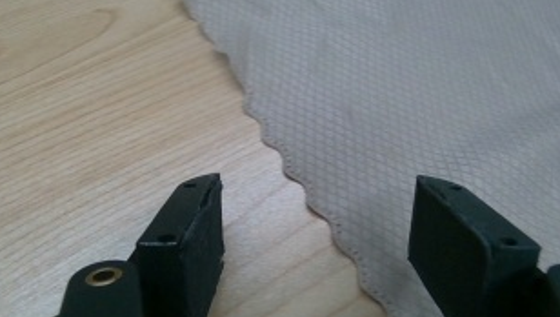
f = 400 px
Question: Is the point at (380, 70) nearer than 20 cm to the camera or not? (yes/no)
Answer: yes

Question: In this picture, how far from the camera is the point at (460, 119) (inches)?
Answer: That's 5.5 in.

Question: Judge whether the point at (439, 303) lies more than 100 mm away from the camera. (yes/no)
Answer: no

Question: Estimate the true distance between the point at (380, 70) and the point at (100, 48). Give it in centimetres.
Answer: They're about 10.2 cm apart.

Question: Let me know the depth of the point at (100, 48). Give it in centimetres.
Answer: It's roughly 14.4 cm from the lens.

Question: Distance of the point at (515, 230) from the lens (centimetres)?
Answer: Estimated at 7.0 cm.

